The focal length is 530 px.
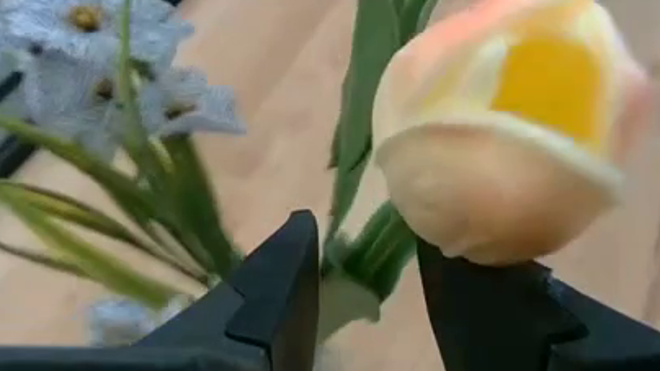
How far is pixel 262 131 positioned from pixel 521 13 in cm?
39.2

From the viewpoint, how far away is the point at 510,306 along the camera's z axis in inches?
2.73

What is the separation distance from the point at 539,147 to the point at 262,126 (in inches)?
15.86

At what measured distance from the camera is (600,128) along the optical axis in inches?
2.82

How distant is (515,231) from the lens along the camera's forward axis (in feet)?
0.25

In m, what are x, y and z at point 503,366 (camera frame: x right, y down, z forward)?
(0.023, 0.023, 0.071)

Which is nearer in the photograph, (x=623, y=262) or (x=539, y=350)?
(x=539, y=350)

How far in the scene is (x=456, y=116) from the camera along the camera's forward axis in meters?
0.07

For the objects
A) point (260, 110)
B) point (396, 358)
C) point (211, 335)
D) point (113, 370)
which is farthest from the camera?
point (260, 110)

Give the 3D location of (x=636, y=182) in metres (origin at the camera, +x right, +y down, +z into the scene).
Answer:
(0.236, -0.003, 0.413)

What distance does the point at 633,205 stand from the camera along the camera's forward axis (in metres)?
0.40

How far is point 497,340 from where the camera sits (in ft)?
0.24

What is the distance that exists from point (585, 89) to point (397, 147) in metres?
0.03

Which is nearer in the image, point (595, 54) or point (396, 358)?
point (595, 54)

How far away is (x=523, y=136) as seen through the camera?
7.1 centimetres

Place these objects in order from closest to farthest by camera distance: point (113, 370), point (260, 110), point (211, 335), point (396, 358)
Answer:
point (113, 370) < point (211, 335) < point (396, 358) < point (260, 110)

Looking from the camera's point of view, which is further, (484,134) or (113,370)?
(484,134)

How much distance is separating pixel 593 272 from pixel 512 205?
0.35m

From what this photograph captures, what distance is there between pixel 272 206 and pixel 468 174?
0.35 meters

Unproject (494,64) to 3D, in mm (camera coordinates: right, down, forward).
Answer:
(23, -17, 75)

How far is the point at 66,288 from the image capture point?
391 mm

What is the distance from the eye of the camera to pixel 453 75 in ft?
0.25

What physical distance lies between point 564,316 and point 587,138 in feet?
0.08
